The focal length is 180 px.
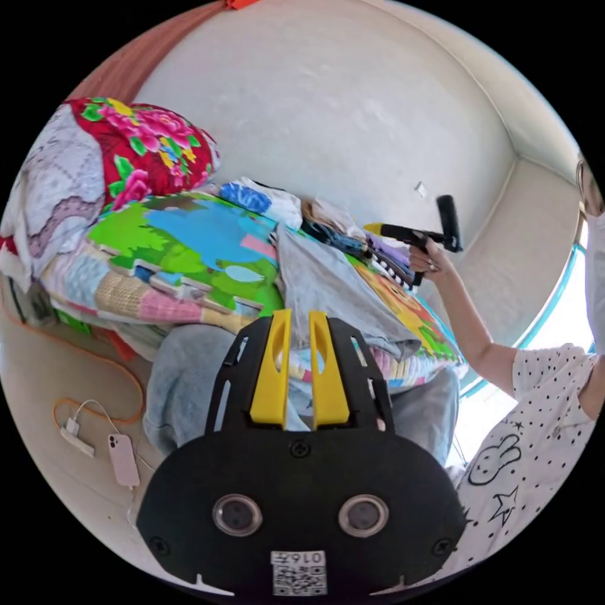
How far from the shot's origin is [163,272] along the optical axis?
18.8 cm

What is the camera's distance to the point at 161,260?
199mm

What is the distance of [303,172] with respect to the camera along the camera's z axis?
86.8cm

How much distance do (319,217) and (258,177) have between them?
47.6cm

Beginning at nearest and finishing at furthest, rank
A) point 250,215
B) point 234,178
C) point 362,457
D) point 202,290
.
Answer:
1. point 362,457
2. point 202,290
3. point 250,215
4. point 234,178

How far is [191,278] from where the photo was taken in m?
0.21

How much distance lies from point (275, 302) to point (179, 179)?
0.52m

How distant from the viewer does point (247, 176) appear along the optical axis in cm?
83.2

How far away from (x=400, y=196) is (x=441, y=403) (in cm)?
128.5

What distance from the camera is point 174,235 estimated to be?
25.1 cm

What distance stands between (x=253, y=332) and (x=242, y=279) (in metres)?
0.20

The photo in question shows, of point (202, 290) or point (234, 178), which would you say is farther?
point (234, 178)

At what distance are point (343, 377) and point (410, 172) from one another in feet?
4.85

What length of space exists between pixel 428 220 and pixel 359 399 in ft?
5.47

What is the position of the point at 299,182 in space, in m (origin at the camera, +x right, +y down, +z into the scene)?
(-0.030, -0.756, 0.907)

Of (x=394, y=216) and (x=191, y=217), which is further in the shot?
(x=394, y=216)

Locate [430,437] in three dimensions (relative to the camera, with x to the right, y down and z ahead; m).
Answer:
(0.373, 0.379, 0.354)

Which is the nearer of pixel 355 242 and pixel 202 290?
pixel 202 290

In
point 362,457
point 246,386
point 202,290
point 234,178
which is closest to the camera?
point 362,457

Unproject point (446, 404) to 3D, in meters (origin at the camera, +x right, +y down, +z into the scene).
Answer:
(0.485, 0.328, 0.430)

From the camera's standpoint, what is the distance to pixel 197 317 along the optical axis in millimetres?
204

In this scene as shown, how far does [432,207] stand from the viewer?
1.07m

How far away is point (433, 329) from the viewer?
62.3cm
